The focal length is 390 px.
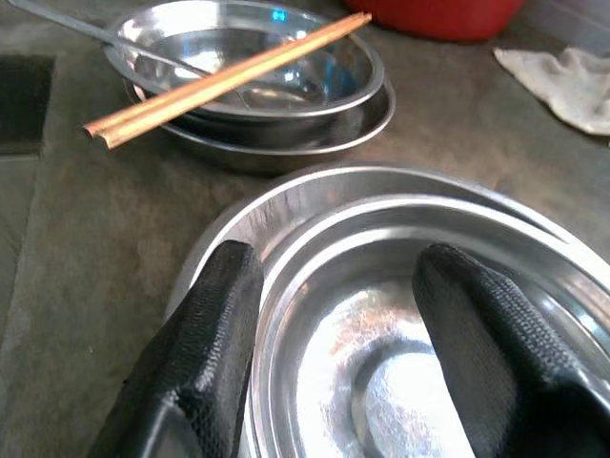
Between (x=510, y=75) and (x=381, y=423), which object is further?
(x=510, y=75)

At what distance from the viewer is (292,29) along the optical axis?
0.263 metres

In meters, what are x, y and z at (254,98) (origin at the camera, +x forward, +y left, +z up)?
(0.248, 0.034, 0.079)

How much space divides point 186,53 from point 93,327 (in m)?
0.183

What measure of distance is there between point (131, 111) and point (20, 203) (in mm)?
81

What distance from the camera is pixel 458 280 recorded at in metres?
0.080

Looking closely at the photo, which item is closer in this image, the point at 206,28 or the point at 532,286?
the point at 532,286

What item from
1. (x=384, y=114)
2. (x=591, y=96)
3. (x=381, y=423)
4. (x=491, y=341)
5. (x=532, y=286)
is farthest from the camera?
(x=591, y=96)

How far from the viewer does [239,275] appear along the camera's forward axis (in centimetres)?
7.9

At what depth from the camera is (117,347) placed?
0.141m

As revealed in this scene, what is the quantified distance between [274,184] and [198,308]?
11.0cm

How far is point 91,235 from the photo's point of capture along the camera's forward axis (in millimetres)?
175

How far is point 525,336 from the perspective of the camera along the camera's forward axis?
0.062m

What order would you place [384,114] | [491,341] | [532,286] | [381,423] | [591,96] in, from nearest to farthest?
1. [491,341]
2. [381,423]
3. [532,286]
4. [384,114]
5. [591,96]

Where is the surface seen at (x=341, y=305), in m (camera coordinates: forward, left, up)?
(0.157, -0.014, -0.034)

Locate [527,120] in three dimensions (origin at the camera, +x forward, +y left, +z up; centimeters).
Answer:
(33.5, -19.0, 8.8)

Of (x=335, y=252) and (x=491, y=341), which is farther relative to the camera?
(x=335, y=252)

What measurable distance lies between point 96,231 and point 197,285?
4.99 inches

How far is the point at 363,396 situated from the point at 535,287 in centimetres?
8.6

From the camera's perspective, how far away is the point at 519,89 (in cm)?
38.2

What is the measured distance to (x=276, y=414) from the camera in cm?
11.5

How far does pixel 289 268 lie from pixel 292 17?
0.204 metres

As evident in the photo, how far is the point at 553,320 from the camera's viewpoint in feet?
0.514
